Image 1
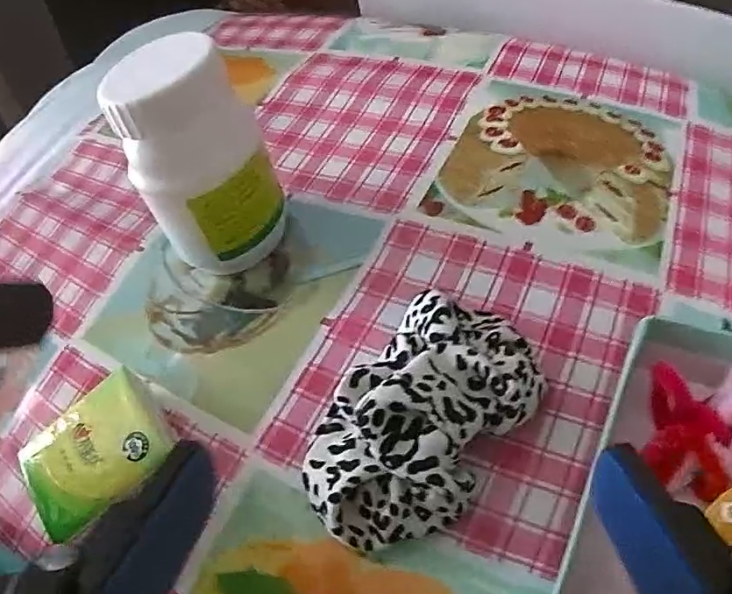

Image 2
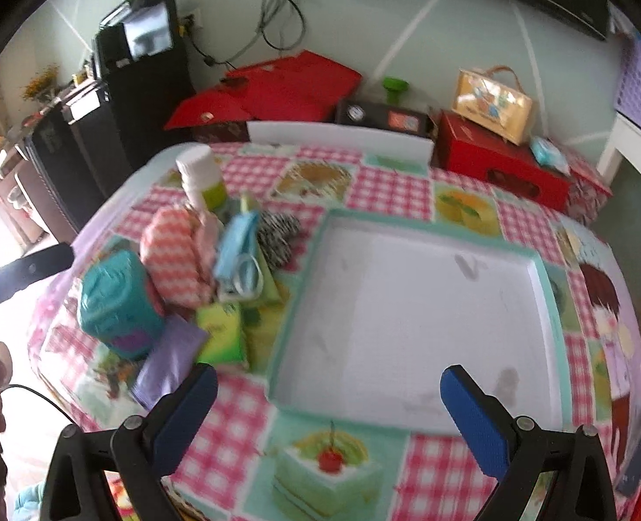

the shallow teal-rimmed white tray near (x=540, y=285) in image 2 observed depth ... 10 inches
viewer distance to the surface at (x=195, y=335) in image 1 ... 9 inches
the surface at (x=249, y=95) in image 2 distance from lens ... 20 inches
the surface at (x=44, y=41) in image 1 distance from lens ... 24 inches
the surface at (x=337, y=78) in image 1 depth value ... 13 inches
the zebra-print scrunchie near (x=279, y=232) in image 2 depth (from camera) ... 12 inches
